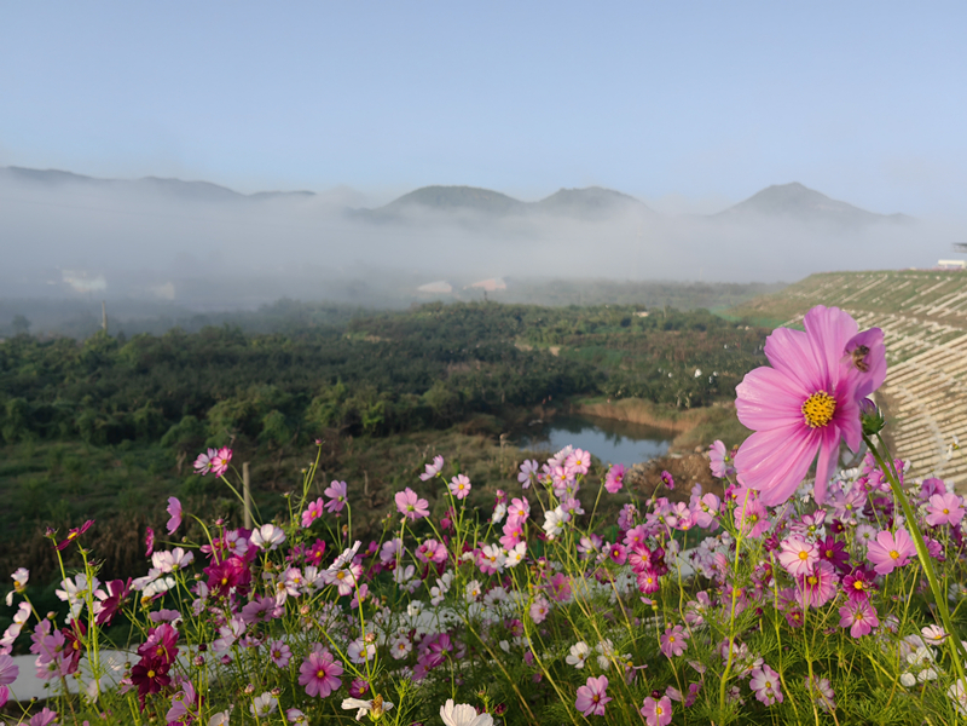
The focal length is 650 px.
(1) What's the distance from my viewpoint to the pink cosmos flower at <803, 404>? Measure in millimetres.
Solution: 249 millimetres.
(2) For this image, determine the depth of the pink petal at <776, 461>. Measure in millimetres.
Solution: 249 millimetres.
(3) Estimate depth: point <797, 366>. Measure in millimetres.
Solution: 250 millimetres.
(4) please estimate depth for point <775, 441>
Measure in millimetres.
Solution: 250 millimetres.
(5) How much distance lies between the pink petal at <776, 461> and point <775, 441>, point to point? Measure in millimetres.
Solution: 8 millimetres.
